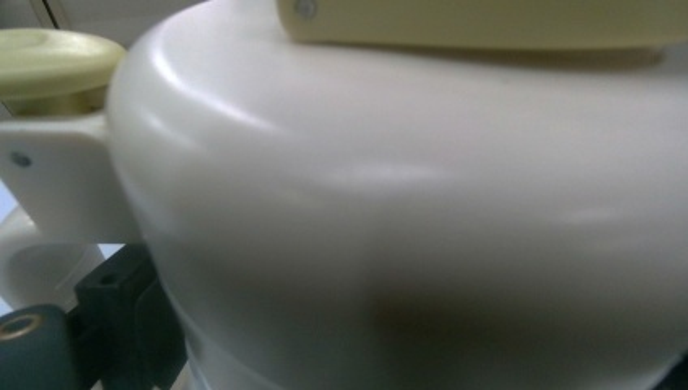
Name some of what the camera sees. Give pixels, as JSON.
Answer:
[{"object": "lid", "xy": [406, 202]}]

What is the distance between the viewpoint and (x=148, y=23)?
112.8 centimetres
